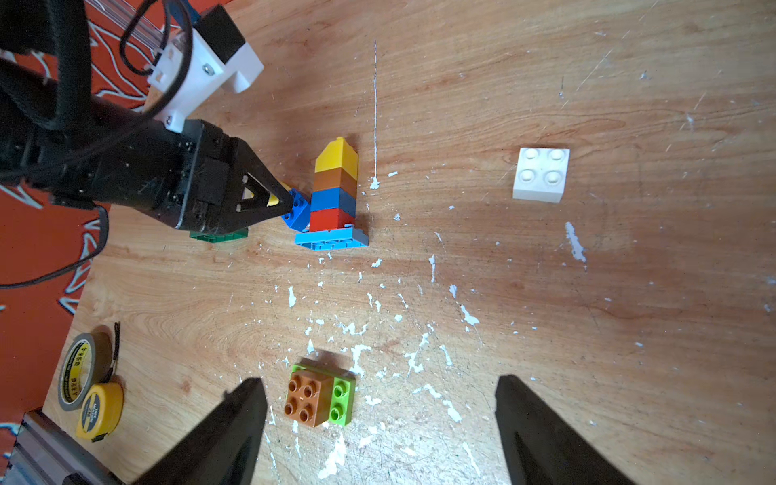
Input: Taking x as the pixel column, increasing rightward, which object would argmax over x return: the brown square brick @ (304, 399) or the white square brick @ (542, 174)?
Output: the white square brick
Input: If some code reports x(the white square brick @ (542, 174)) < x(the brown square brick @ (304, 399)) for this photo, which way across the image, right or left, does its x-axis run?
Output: left
